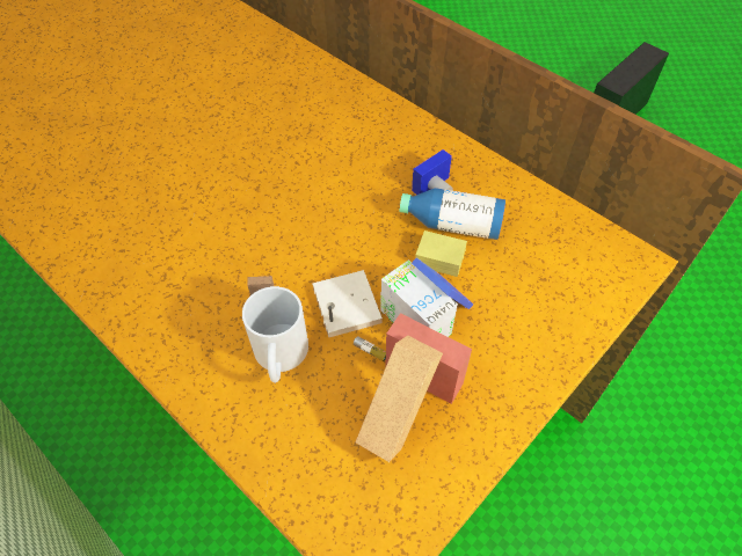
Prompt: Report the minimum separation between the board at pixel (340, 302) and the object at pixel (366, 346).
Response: 16 millimetres.

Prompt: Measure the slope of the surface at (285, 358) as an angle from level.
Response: 90 deg.

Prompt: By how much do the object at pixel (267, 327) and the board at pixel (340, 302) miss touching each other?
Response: 30 millimetres.

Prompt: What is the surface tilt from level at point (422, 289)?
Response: 0 deg.

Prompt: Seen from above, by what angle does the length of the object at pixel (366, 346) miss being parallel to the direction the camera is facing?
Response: 58 deg.

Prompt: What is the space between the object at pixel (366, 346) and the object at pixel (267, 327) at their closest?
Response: 63 millimetres.

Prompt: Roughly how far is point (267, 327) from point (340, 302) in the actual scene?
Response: 110 millimetres.

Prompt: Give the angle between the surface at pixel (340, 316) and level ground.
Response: 0 deg.

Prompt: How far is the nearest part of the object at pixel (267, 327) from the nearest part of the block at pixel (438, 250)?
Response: 202 millimetres.

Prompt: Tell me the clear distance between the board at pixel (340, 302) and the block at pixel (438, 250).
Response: 80 millimetres.

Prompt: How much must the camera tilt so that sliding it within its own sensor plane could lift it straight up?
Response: 55 deg.

